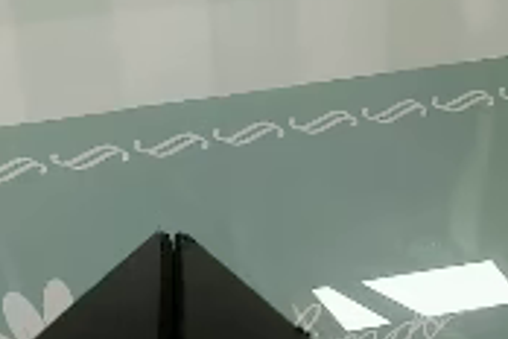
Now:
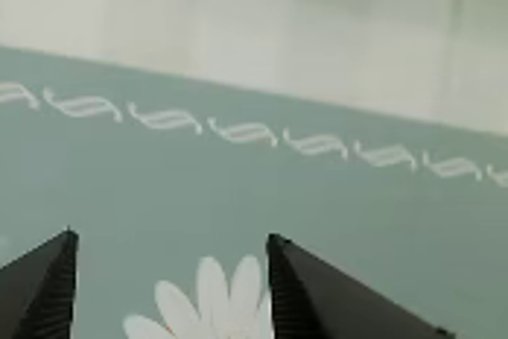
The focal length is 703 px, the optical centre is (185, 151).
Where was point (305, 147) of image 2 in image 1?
[78, 166]
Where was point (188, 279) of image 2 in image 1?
[0, 320]
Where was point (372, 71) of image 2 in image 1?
[128, 67]
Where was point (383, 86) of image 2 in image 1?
[146, 78]
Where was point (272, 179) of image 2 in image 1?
[54, 207]
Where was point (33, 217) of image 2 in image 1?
out of view
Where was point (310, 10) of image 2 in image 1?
[34, 26]
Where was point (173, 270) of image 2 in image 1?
out of view
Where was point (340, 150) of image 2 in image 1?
[118, 157]
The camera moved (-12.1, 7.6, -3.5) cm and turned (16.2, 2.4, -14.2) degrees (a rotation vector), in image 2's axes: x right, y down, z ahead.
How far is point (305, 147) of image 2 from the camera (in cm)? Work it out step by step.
Match in image 1: (78, 166)
Lens distortion: small
Corrected for the turn = (78, 166) rotated by (-16.2, -2.4, 14.2) degrees = (17, 338)
Disparity in x = 17 - 305 = -288 px
Pixels from centre = 17 - 185 = -168 px
Depth = (focal length × move right - pixels from centre × move ahead) / disparity = (703 × (-12.1) - (-168) × (-3.5)) / (-288) = (-8506.3 - 588) / (-288) = -9094.3 / (-288) = 31.6 cm
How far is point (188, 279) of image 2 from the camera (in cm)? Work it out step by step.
Match in image 1: (0, 320)
Lens distortion: small
Corrected for the turn = (0, 320) rotated by (-16.2, -2.4, 14.2) degrees = (-121, 490)
Disparity in x = -121 - 188 = -309 px
Pixels from centre = -121 - 185 = -306 px
Depth = (focal length × move right - pixels from centre × move ahead) / disparity = (703 × (-12.1) - (-306) × (-3.5)) / (-309) = (-8506.3 - 1071) / (-309) = -9577.3 / (-309) = 31.0 cm
